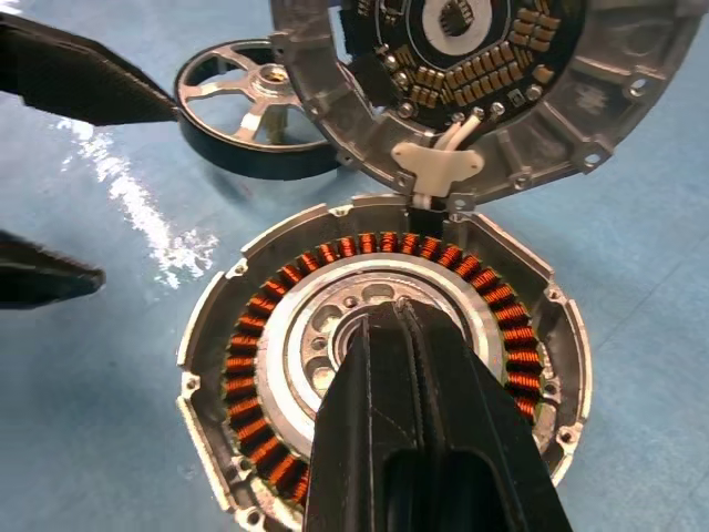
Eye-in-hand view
**Question:** I want to know how far the point at x=685, y=126 is from the camera.
**Answer:** 188 mm

**Question:** Out of the point at x=74, y=62 and the point at x=556, y=235, which is closer in?
**Answer:** the point at x=74, y=62

**Question:** Determine the distance from the point at x=74, y=62 to the point at x=556, y=235.
**Answer:** 175 mm

**Question:** Along the viewing direction, how far away is the point at x=26, y=224?
**Answer:** 212 mm

**Question:** From this vantage point, how far off is the point at x=694, y=212?
**Answer:** 160 mm

**Question:** I need to know: is the point at x=437, y=37 over 200 mm from the camera?
**Answer:** no

**Question:** what's the real distance the point at x=603, y=58 to the point at x=26, y=224
**Answer:** 245 mm

**Question:** The point at x=685, y=126 from the point at x=437, y=37, distance?
**Answer:** 150 mm

